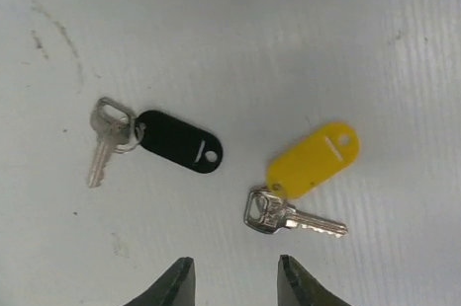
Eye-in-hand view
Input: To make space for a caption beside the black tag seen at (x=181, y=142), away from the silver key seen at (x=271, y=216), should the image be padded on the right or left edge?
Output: left
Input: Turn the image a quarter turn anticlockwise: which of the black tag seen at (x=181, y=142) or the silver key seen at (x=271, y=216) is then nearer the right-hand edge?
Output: the silver key
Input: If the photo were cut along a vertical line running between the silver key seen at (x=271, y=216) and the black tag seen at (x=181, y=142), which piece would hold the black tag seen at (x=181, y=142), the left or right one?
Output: left
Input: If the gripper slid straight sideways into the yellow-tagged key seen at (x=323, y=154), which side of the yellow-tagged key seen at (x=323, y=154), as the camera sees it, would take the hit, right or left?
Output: left
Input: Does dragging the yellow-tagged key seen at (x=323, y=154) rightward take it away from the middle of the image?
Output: yes
